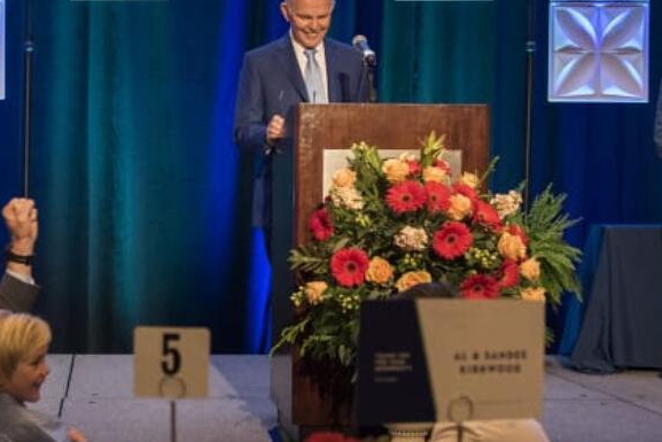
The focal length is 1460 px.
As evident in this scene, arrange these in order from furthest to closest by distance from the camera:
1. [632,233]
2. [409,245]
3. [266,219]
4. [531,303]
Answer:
[632,233]
[266,219]
[409,245]
[531,303]

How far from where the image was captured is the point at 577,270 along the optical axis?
737cm

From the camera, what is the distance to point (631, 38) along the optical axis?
825cm

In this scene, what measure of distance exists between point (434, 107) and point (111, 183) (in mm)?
3764

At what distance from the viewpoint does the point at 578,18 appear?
8237 millimetres

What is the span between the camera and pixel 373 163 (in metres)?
4.31

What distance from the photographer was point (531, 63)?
8123 mm

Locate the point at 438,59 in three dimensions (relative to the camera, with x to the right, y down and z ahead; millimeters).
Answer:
(583, -881, 8090)

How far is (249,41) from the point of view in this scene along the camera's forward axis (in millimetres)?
7939

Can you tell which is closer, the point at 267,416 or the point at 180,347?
the point at 180,347

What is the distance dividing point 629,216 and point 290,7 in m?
3.38

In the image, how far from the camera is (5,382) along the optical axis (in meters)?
3.01

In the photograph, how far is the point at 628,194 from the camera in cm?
821

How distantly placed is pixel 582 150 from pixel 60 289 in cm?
297

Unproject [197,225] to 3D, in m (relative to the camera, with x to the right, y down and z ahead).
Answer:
(-0.73, 0.02, 7.99)

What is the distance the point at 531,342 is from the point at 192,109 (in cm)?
636

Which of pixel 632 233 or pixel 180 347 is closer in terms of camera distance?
pixel 180 347

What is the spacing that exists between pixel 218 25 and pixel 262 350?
1777 millimetres

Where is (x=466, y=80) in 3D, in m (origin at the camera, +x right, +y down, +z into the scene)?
(0.73, -0.76, 8.10)

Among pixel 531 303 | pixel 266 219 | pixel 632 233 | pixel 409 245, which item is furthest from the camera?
pixel 632 233

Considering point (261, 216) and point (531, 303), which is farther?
point (261, 216)

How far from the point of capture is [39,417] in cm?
309

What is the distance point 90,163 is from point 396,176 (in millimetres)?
3934
